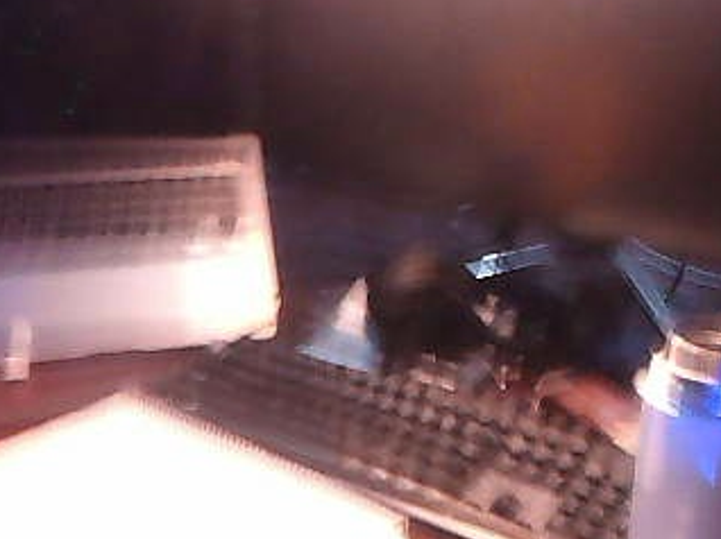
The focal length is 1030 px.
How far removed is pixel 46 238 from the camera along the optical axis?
970 millimetres

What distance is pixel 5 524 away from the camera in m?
0.692

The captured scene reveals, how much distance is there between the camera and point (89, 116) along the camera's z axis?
104.4 cm

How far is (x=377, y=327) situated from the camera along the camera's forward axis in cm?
93.2

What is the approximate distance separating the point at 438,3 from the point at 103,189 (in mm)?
365

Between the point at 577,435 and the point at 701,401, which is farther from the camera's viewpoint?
the point at 577,435

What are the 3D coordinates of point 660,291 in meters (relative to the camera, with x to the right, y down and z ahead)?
(0.283, 0.020, 0.958)

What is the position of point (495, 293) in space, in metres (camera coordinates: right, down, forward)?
(0.128, 0.022, 0.967)

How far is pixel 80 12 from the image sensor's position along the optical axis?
1.019 meters

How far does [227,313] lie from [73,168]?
20.6 centimetres

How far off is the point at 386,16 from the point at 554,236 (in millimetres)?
271

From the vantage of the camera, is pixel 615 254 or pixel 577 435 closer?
pixel 577 435

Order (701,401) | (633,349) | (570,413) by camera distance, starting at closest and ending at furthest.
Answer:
(701,401) → (570,413) → (633,349)

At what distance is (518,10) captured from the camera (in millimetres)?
845

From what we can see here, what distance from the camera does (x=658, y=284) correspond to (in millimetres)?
964

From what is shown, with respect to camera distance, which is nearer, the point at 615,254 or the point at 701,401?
the point at 701,401

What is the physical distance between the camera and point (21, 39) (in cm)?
100.9

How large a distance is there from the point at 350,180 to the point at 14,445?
40.0cm

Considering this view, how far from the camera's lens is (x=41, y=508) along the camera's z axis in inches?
27.89

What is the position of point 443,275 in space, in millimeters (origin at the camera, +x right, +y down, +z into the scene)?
(72, 5, 898)

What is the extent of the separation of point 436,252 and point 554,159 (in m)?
0.155

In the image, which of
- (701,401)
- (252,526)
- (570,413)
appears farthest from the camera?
(570,413)

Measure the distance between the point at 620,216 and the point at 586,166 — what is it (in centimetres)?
5.0
